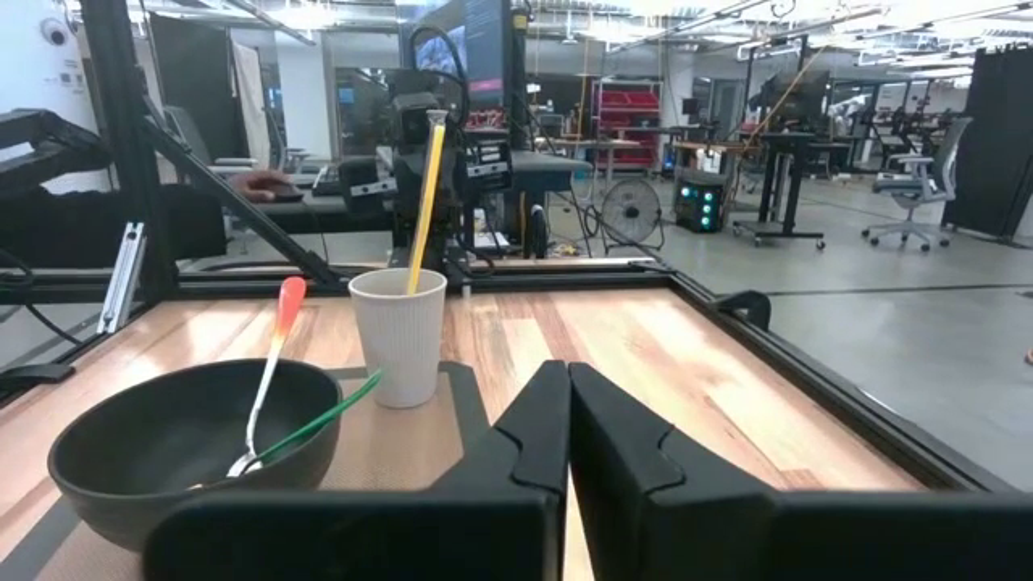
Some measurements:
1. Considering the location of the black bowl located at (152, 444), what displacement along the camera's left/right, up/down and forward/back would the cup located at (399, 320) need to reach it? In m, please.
Left: 0.136 m, then down: 0.074 m, then back: 0.092 m
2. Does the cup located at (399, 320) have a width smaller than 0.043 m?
No
